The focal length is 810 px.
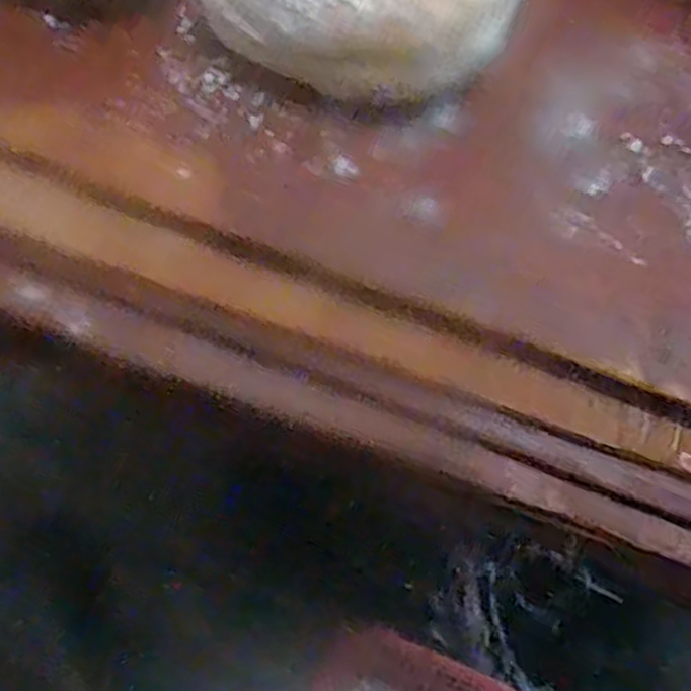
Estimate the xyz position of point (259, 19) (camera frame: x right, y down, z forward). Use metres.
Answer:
(-0.023, -0.086, 0.209)

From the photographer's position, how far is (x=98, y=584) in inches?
27.38

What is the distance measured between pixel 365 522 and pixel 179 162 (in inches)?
22.29

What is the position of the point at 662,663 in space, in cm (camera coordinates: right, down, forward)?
(25.7, 25.9, 70.1)

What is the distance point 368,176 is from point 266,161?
2.8cm

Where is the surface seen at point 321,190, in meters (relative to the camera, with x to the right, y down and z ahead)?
(-0.007, -0.042, 0.218)

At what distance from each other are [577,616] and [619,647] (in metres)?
0.039

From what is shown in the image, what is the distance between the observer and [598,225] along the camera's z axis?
0.711ft

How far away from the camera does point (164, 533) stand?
0.722 metres

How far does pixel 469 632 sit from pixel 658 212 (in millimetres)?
579

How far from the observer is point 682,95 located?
0.236 m

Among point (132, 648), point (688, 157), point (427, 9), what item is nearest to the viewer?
point (427, 9)

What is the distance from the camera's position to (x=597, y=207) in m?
0.219

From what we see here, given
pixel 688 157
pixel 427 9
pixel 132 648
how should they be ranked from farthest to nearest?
pixel 132 648 → pixel 688 157 → pixel 427 9

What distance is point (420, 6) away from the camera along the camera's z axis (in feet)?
0.659

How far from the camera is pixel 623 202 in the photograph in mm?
220

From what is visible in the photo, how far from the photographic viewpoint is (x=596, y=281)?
21.1 centimetres

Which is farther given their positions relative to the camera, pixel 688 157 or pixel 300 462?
pixel 300 462

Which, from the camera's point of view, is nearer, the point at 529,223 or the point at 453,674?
the point at 529,223

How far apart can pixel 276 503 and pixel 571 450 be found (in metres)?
0.562

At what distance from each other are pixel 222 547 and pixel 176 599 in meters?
0.058

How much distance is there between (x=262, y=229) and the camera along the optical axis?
21.5 cm
